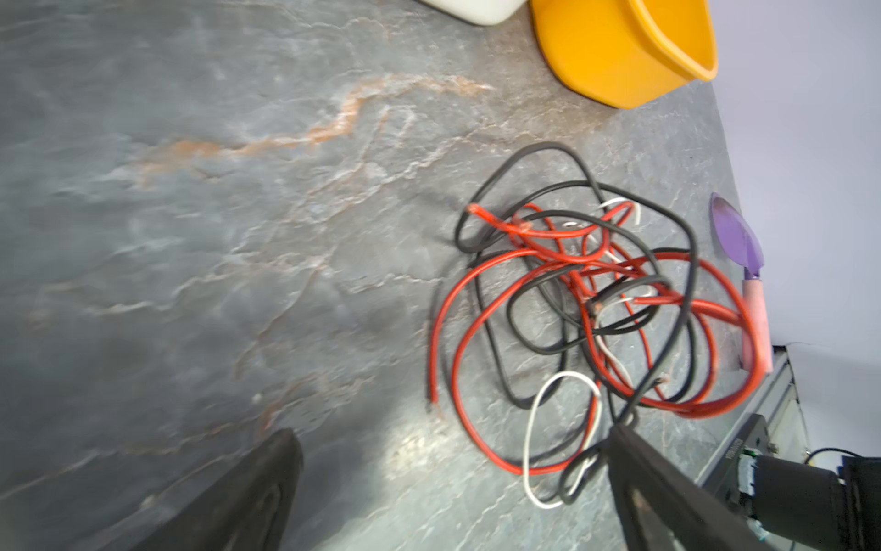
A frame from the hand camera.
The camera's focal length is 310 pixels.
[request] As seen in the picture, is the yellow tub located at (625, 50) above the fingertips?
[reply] yes
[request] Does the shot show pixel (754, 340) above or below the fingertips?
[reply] above
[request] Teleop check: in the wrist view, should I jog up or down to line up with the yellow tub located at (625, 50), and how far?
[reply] up by 117 mm
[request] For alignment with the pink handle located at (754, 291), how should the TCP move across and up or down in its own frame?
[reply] right by 362 mm; down by 94 mm
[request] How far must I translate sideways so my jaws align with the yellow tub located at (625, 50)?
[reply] right by 116 mm
